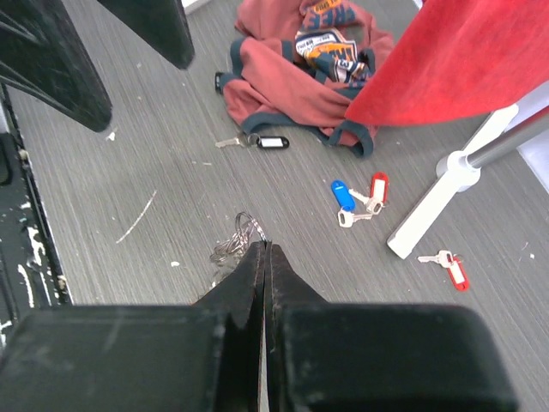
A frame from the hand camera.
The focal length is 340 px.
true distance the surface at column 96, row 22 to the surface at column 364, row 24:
15.7 in
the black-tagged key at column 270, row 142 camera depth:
18.6 in
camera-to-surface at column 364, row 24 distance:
19.9 in
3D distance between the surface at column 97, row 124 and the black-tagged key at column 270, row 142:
13.7 in
